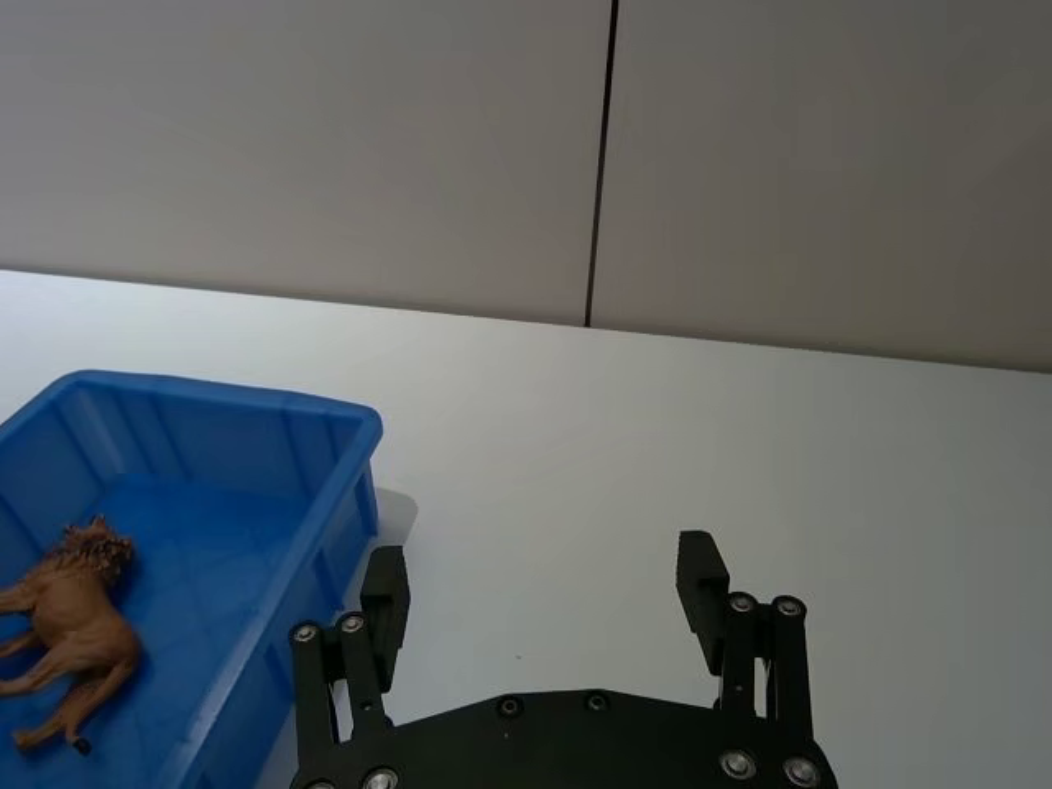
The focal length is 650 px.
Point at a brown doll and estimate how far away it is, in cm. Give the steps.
Position in the image: (63, 595)
Endpoints: (70, 526), (70, 742)
Size in the image = 742 − 526 = 216 px
Real size ≈ 10.0 cm
Distance = focal length × real size / size in the image = 650 × 10.0 / 216 = 30.1 cm
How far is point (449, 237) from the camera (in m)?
0.49
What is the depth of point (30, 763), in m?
0.26
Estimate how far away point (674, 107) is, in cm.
41.5
